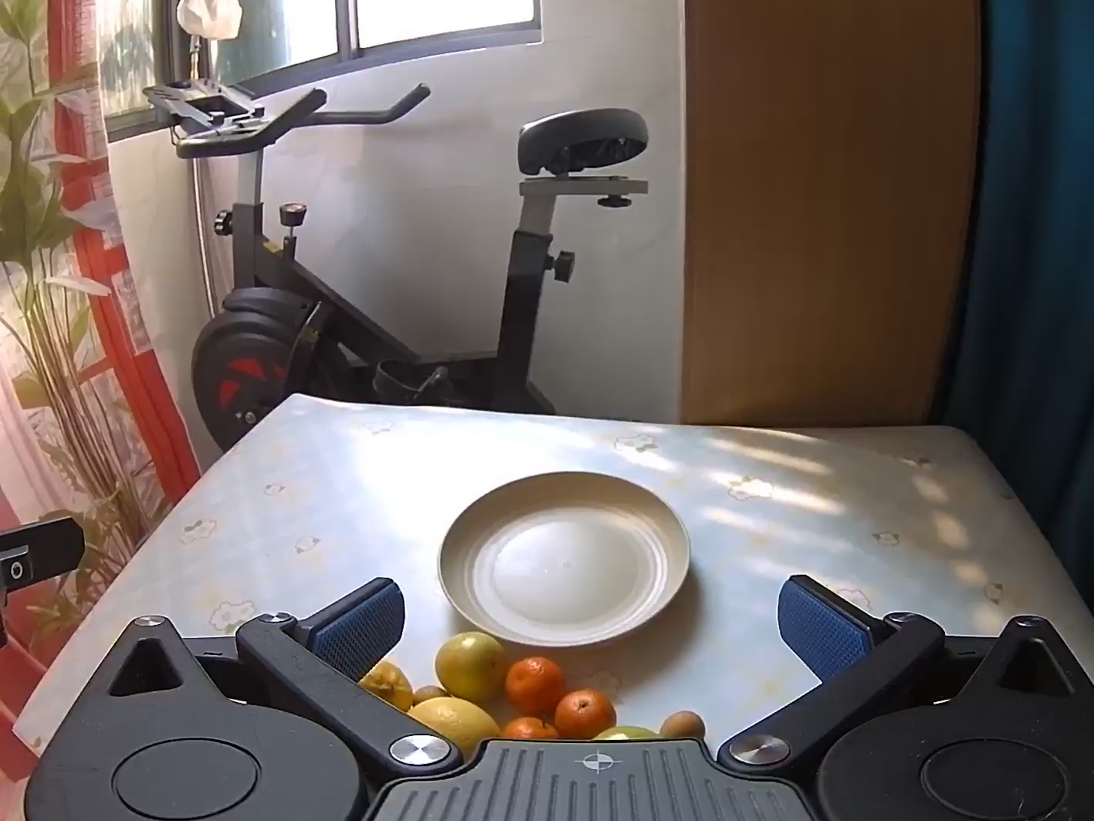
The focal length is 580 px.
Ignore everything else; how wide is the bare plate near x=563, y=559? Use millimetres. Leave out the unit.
194
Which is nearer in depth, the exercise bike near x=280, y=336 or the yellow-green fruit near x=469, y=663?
yellow-green fruit
